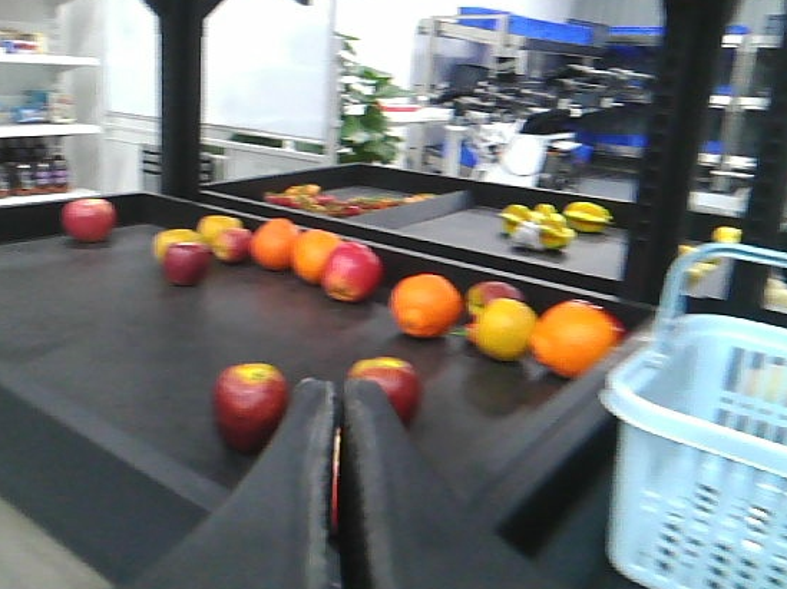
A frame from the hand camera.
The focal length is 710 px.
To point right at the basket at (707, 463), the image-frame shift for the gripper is down.
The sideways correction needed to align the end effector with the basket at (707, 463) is 244 mm to the right.
